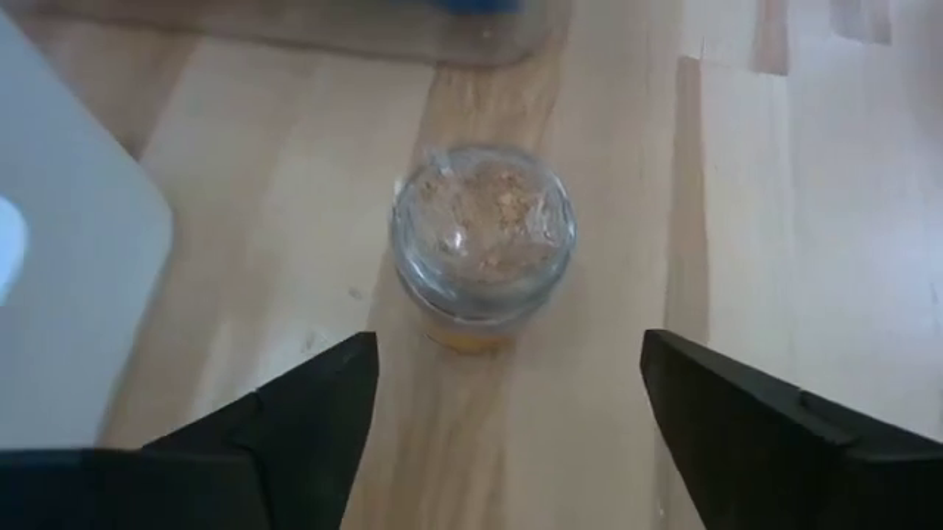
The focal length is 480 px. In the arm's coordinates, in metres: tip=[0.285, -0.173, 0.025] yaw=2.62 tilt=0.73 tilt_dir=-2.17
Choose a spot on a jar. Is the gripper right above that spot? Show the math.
Jar: pixel (482, 233)
Going straight down, the gripper lands at: (500, 377)
Offset right in the picture ~ -0.010 m
Offset up in the picture ~ 0.020 m
Picture right, in the arm's axes = (cos(yaw), sin(yaw)) = (cos(2.62), sin(2.62)) = (-0.867, 0.498)
Picture up, in the arm's axes = (-sin(yaw), cos(yaw)) = (-0.498, -0.867)
Move = offset right * picture right + offset up * picture up = -0.010 * (-0.867, 0.498) + 0.020 * (-0.498, -0.867) = (-0.001, -0.022) m
Target = tip + move = (0.285, -0.173) + (-0.001, -0.022) = (0.284, -0.195) m
Length of the move = sqrt((-0.001)**2 + (-0.022)**2) = 0.022 m
Lined up (within 0.02 m)? 0.022 >= 0.02, so no
